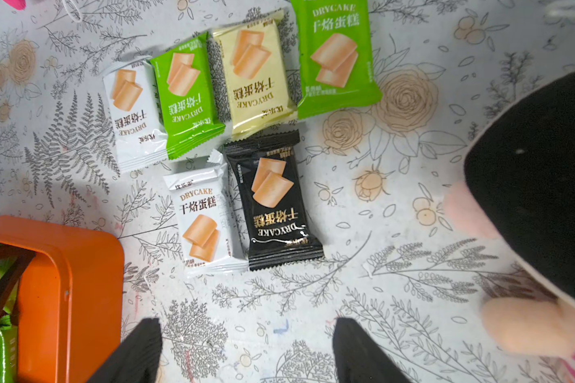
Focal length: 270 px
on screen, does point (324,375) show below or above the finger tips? Below.
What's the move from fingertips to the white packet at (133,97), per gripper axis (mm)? Left 95 mm, up 43 mm and forward 165 mm.
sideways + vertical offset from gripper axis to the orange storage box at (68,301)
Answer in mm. Left 129 mm and down 74 mm.
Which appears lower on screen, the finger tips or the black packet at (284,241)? The finger tips.
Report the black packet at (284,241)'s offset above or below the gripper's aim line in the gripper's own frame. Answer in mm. Down 32 mm.
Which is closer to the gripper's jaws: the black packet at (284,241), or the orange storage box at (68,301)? The black packet.
